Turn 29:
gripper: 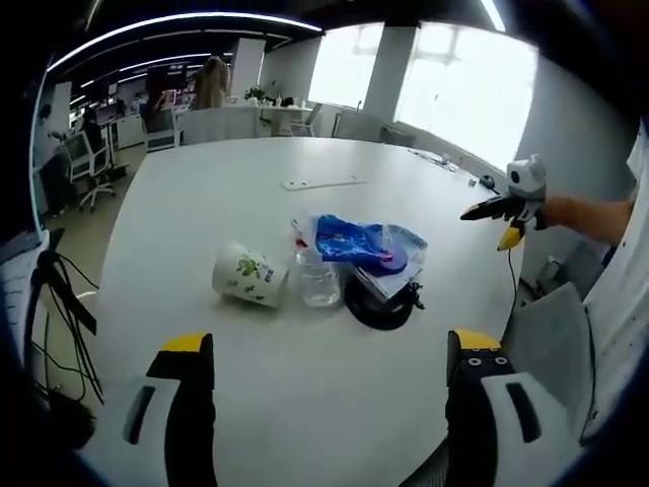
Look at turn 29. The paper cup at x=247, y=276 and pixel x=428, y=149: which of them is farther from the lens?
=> pixel x=428, y=149
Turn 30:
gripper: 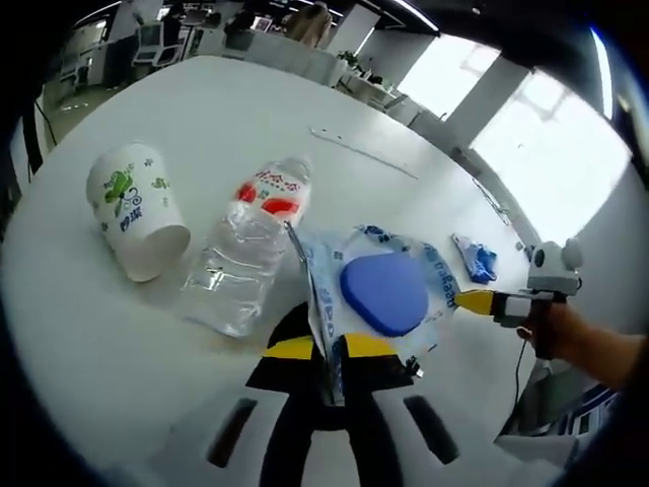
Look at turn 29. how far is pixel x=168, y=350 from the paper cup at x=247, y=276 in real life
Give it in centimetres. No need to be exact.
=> around 16 centimetres
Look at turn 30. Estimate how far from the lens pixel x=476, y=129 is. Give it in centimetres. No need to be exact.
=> around 204 centimetres
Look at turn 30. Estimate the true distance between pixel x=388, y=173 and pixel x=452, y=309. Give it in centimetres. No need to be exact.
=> around 29 centimetres
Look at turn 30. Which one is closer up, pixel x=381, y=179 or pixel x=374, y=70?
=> pixel x=381, y=179
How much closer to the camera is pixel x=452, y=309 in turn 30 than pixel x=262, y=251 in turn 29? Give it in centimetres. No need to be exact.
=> 13 centimetres
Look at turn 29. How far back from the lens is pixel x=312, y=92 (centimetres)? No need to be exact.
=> around 383 centimetres
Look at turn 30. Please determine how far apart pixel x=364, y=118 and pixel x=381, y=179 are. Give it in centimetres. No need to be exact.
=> around 41 centimetres
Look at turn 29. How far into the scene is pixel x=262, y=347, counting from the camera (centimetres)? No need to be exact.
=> around 22 centimetres
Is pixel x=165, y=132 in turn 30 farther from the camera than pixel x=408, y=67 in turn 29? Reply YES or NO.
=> NO
